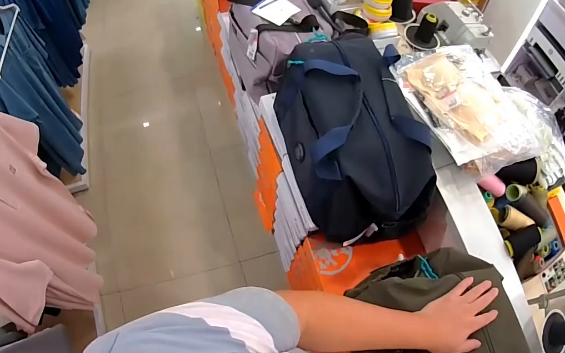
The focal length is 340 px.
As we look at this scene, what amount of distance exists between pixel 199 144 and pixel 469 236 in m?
1.44

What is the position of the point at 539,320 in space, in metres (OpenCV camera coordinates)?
(0.619, 0.341, 0.596)

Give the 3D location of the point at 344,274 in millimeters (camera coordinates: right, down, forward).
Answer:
(160, 251, 850)

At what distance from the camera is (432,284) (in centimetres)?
55.9

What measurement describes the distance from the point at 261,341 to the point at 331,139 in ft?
1.46

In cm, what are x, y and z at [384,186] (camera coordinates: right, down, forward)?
(19.9, 1.9, 65.4)

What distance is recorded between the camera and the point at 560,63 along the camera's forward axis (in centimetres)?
149.4

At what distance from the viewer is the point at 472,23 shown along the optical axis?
94.5 centimetres

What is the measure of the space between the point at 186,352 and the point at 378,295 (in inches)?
18.85

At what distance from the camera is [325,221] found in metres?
0.79

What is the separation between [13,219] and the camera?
640 mm

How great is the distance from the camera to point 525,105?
2.819 feet

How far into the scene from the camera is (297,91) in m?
0.76

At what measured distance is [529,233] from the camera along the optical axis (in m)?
0.69

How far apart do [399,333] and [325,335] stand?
130mm

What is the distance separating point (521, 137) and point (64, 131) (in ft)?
4.99

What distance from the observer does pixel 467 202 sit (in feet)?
2.43
